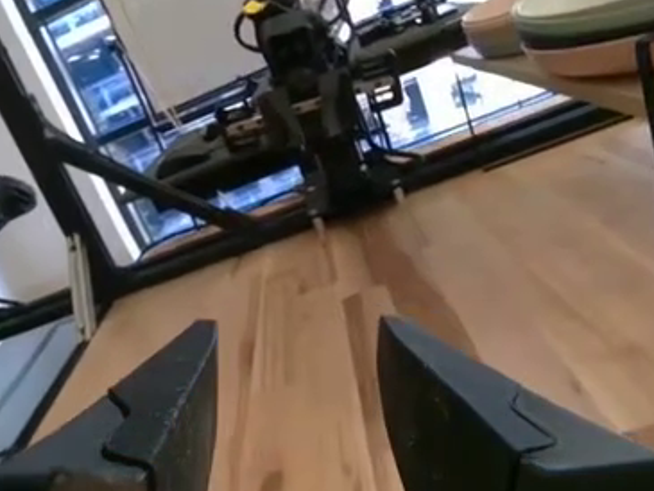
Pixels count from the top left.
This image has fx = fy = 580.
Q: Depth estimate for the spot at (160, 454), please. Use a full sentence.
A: Measured from the camera, the spot at (160, 454) is 5.9 centimeters away.
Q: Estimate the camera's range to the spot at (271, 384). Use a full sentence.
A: The range from the camera to the spot at (271, 384) is 47.3 centimeters.
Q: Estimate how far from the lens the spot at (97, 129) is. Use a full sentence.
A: The range from the camera to the spot at (97, 129) is 318.6 centimeters.
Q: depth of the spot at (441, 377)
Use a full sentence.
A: From the lens, the spot at (441, 377) is about 8.2 centimeters away.
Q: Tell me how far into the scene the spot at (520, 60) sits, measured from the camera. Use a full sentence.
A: The spot at (520, 60) has a depth from the camera of 52.2 centimeters.
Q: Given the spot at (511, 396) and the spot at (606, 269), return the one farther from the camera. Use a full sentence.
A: Between the spot at (606, 269) and the spot at (511, 396), the one that lies farther from the camera is the spot at (606, 269).
